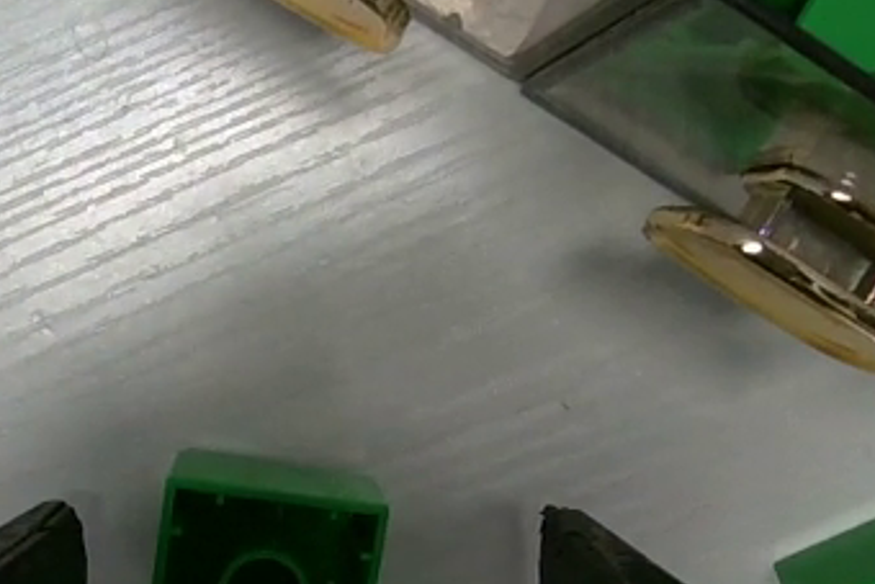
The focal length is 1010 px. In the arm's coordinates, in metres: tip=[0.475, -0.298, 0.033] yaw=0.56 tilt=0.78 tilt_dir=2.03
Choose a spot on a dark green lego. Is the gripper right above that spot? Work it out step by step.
Dark green lego: at (268, 582)
Where the gripper would land: (307, 529)
Error right in the picture ≈ -0.006 m
Error up in the picture ≈ -0.008 m
Picture right, in the arm's axes = (cos(yaw), sin(yaw)) = (cos(0.56), sin(0.56)) = (0.847, 0.531)
Picture up, in the arm's axes = (-sin(yaw), cos(yaw)) = (-0.531, 0.847)
Move = error right × picture right + error up × picture up = -0.006 × (0.847, 0.531) + (-0.008) × (-0.531, 0.847) = (-0.001, -0.010) m
New position = tip + move = (0.475, -0.298) + (-0.001, -0.010) = (0.474, -0.308) m
Distance to move = √((-0.001)² + (-0.010)²) = 0.010 m
Lined up (within 0.02 m)? 0.010 < 0.02, so yes
